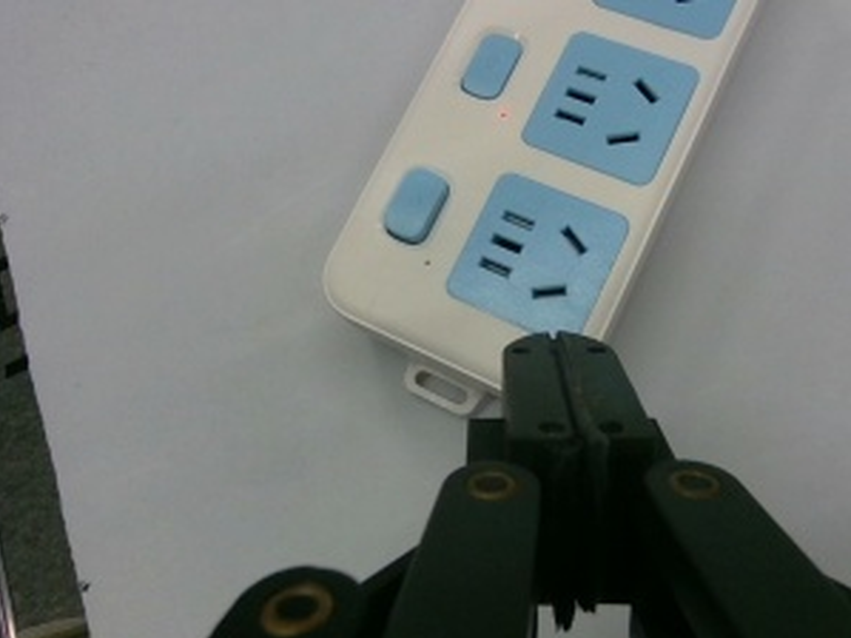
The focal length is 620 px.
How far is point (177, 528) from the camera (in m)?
0.176
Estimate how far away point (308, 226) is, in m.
0.190
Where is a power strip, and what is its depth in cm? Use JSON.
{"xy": [496, 234], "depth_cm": 14.8}
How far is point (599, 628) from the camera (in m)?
0.154
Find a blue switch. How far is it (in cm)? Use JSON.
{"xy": [496, 55], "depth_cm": 15.8}
